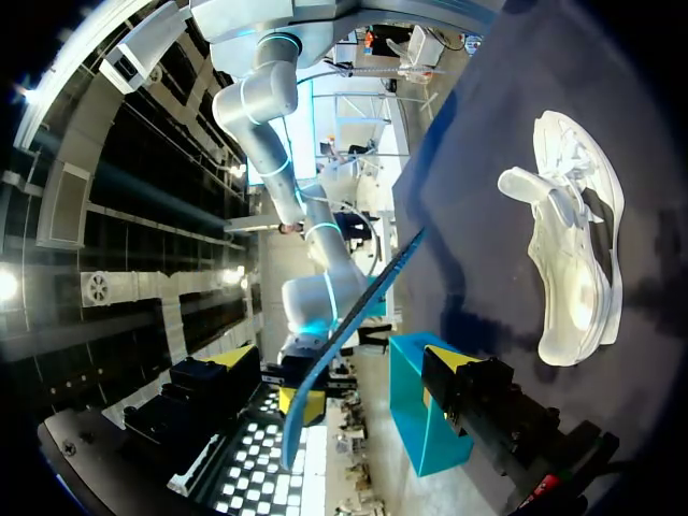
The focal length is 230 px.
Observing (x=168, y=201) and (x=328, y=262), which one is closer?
(x=328, y=262)

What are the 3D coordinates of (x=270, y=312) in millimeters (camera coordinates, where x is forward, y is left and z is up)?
(7148, 2362, -1615)

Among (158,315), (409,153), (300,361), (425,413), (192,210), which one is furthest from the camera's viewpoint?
(192,210)

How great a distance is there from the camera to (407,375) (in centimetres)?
71.1

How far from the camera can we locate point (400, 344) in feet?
2.059

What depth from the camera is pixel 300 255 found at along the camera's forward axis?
717.1 centimetres

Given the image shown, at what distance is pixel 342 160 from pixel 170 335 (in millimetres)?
4928

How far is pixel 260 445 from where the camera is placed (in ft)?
16.519

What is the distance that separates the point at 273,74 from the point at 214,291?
6.239 metres

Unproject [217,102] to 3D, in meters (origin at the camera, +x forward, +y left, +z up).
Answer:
(0.337, 0.263, 0.340)

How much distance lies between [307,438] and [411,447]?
7277mm

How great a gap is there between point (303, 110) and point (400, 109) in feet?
5.451

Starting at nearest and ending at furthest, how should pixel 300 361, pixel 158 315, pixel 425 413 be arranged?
pixel 300 361, pixel 425 413, pixel 158 315

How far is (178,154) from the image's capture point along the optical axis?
3.590 m

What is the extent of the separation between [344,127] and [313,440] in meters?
8.194

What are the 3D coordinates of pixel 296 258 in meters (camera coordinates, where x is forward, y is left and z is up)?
(7.168, 1.458, 0.156)

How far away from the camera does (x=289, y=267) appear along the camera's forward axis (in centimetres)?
716.4

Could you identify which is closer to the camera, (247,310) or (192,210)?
(192,210)

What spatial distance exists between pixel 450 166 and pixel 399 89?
312.8 cm

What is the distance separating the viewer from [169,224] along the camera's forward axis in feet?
12.143

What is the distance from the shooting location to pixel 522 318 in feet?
0.927

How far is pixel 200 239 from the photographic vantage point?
4.839 metres

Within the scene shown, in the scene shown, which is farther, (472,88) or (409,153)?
(409,153)
